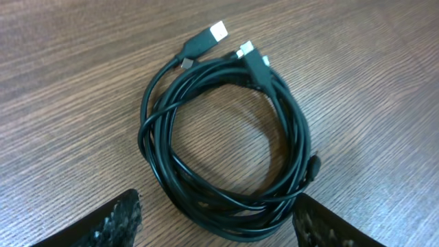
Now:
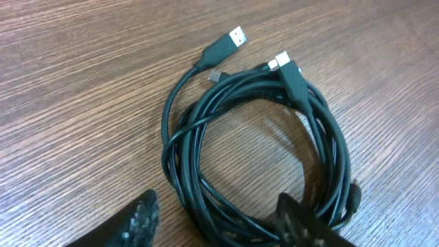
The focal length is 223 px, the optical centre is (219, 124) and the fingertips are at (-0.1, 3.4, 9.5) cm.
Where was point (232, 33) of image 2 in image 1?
[213, 28]
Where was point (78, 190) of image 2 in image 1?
[79, 158]
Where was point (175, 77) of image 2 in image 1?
[165, 61]
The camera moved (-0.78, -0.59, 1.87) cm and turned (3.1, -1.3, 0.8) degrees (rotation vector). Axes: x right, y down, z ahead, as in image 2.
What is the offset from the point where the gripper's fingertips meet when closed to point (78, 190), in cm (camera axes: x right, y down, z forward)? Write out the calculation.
In image 1: (79, 158)
Lens distortion: small
Without the rotation = (79, 158) rotated by (-3.1, 1.3, -0.8) degrees = (85, 172)
Shift in y = 172 − 190 = -18 px
Pixels from centre = 172 − 124 = 48 px
Depth = (focal length × move down − pixels from centre × move ahead) ÷ shift = (223 × (-0.59) − 48 × 1.87) ÷ (-18) = (-131.57 − 89.76) ÷ (-18) = -221.33 ÷ (-18) = 12.3 cm
Right of the camera = (x − centre x) × depth ÷ focal length = (78 − 219) × 12.3 ÷ 223 = -7.8 cm
Down from the camera = (y − centre y) × depth ÷ focal length = (190 − 124) × 12.3 ÷ 223 = 3.6 cm
From the fingertips = (right, down, depth) − fingertips = (-7.8, 3.6, 12.3) − (-0.1, 3.4, 9.5) = (-7.7, 0.2, 2.8) cm
Between the fingers? no
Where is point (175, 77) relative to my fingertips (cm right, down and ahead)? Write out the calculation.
In image 1: (165, 61)
Lens distortion: small
Without the rotation = (165, 61) rotated by (-3.1, 1.3, -0.8) degrees = (170, 75)
Shift in x = 170 − 175 = -5 px, too small to triangulate
Depth ≈ 15.4 cm
Right of the camera = (x − centre x) × depth ÷ focal length = (175 − 219) × 15.4 ÷ 223 = -3.0 cm
Down from the camera = (y − centre y) × depth ÷ focal length = (77 − 124) × 15.4 ÷ 223 = -3.2 cm
From the fingertips = (right, down, depth) − fingertips = (-3.0, -3.2, 15.4) − (-0.1, 3.4, 9.5) = (-2.9, -6.6, 5.9) cm
Between the fingers? no
